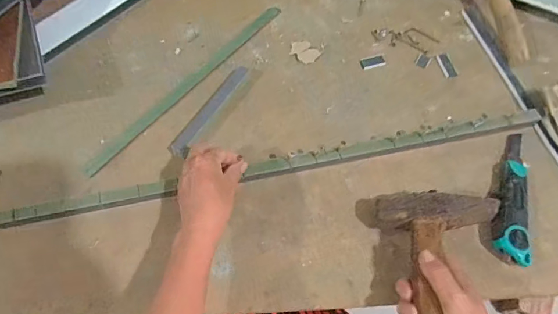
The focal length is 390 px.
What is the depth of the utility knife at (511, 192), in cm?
47.2
